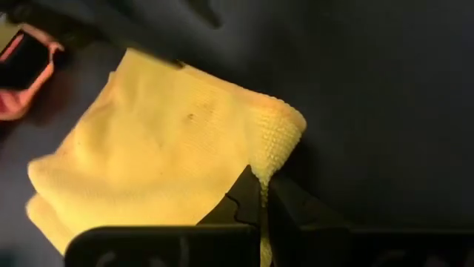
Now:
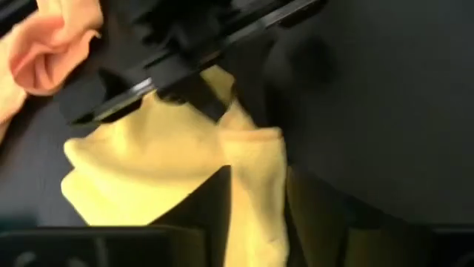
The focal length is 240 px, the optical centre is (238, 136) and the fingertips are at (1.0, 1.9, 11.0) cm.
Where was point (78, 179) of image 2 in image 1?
[42, 202]
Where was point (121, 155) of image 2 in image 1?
[82, 171]
